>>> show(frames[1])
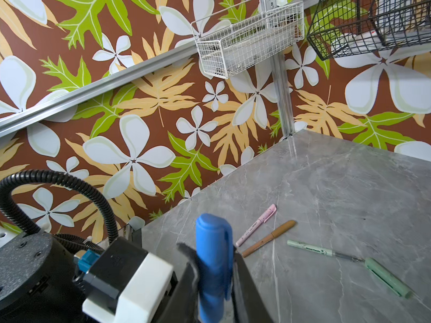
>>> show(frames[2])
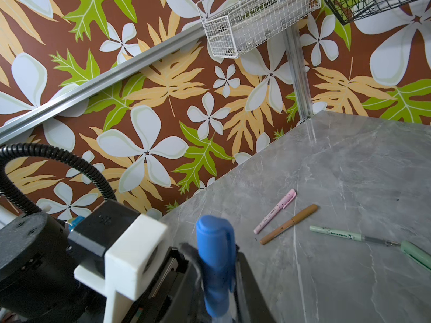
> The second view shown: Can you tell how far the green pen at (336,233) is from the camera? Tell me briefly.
Depth: 32.4 cm.
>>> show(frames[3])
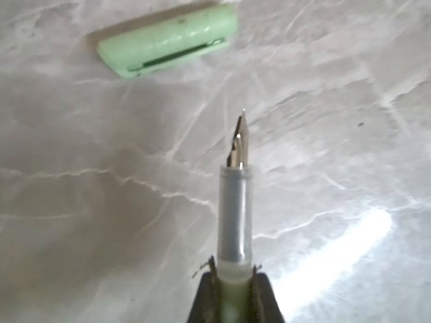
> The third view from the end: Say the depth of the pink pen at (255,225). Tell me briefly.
44.3 cm or so.
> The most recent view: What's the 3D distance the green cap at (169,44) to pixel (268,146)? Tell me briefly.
approx 6.2 cm
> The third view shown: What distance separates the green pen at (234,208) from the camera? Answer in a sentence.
That's 9.5 cm.
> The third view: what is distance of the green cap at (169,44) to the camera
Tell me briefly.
About 12.4 cm.
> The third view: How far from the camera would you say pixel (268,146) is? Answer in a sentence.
Its depth is about 14.4 cm.
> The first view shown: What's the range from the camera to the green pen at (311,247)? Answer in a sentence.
It's about 35.8 cm away.
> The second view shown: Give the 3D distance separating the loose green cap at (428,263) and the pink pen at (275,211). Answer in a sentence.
The distance is about 23.1 cm.
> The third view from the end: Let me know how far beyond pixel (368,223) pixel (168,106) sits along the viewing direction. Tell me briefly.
by 21.6 cm
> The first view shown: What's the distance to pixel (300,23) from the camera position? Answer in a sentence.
I'd estimate 49.2 cm.
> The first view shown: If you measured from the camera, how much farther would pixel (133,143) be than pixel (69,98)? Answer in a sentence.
Pixel (133,143) sits 12.0 cm further back.
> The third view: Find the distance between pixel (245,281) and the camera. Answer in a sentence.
It's roughly 9.3 cm from the lens.
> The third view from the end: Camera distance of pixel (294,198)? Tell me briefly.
Roughly 47.6 cm from the viewpoint.
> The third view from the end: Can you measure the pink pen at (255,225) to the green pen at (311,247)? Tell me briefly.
12.4 cm
